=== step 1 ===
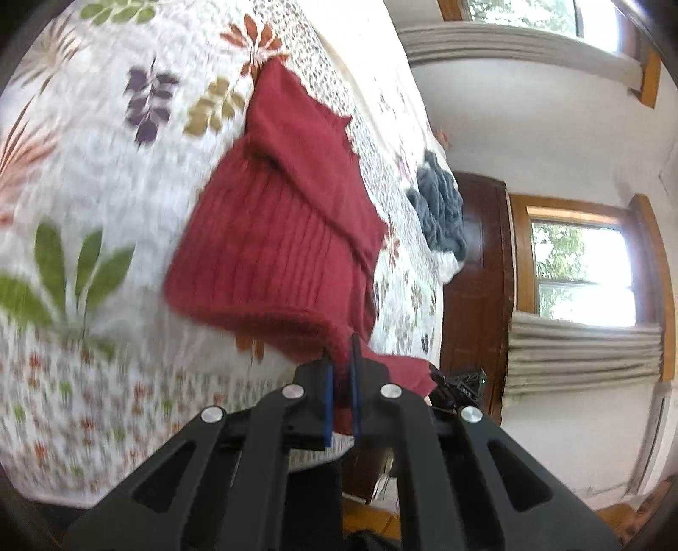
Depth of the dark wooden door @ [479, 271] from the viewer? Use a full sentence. Along the camera's viewing axis, the dark wooden door @ [479, 271] is 1.518 meters out.
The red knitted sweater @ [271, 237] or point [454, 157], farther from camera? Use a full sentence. Of the pair the red knitted sweater @ [271, 237] and point [454, 157], the one farther out is point [454, 157].
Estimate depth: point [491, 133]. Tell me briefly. The range from the camera to point [491, 133] is 1.738 meters.
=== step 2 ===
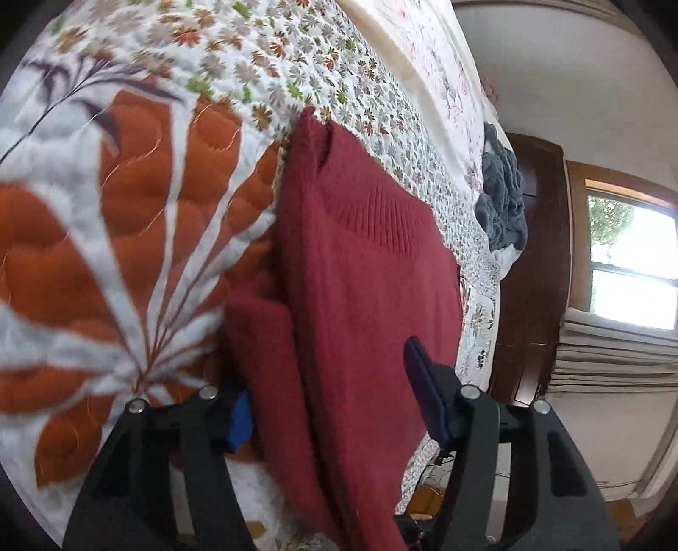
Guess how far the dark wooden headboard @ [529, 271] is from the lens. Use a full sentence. Measured from the camera, the dark wooden headboard @ [529, 271] is 1.207 meters away.
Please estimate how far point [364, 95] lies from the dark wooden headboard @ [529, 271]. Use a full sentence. Point [364, 95] and the dark wooden headboard @ [529, 271] sit about 1.483 meters from each other.
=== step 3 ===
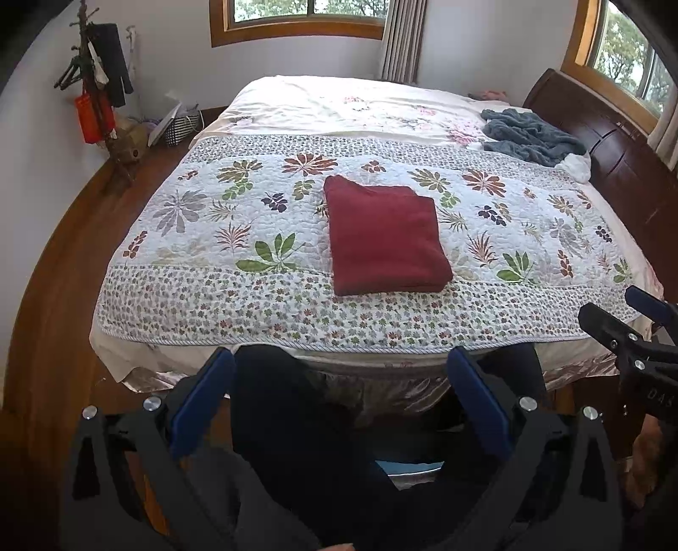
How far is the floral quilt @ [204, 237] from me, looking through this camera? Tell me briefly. The depth at the floral quilt @ [204, 237] is 0.528 meters.
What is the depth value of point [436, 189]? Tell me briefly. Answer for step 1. The depth of point [436, 189] is 1.139 meters.
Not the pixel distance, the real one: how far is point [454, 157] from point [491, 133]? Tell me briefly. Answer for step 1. As the crow flies, point [454, 157] to point [491, 133] is 0.442 meters.
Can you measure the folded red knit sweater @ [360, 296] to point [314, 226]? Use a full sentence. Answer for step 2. Taking depth into account, the folded red knit sweater @ [360, 296] and point [314, 226] are 0.046 meters apart.
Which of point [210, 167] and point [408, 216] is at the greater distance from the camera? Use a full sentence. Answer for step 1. Out of point [210, 167] and point [408, 216], the one further from the camera is point [408, 216].
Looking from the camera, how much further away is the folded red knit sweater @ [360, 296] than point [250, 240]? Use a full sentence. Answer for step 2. Subtracting the depth of point [250, 240] from that of the folded red knit sweater @ [360, 296] gives 0.035 meters.
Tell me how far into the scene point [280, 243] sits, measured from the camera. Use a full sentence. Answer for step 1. Seen from the camera, point [280, 243] lies at a depth of 0.311 meters.
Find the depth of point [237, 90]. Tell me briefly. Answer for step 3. The z-distance from the camera to point [237, 90] is 1.739 meters.
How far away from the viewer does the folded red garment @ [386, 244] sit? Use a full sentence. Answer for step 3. The range from the camera to the folded red garment @ [386, 244] is 0.516 meters.
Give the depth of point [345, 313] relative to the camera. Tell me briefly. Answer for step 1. Point [345, 313] lies at roughly 0.505 meters from the camera.
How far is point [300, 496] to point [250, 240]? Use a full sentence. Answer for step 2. The vector from point [300, 496] to point [250, 240] has a length of 0.116 meters.
